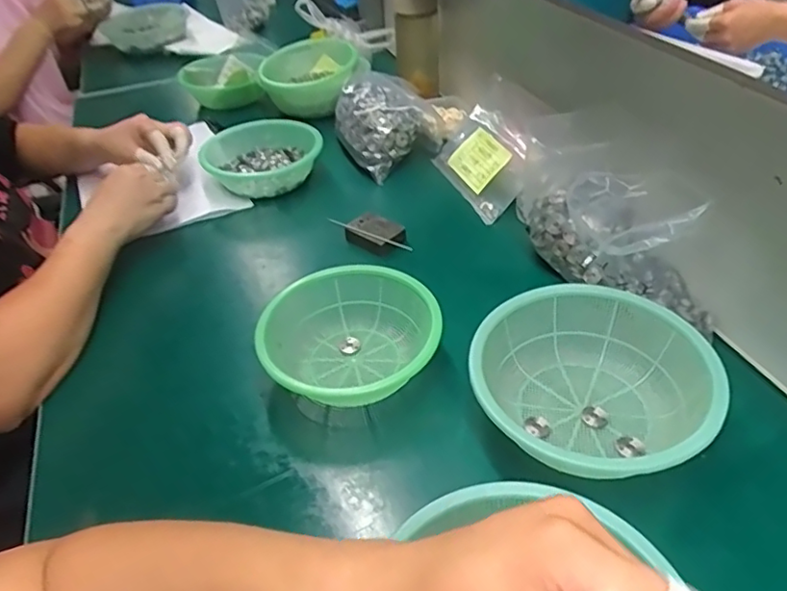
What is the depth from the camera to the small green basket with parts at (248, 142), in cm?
83.8
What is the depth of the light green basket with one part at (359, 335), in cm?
55.1
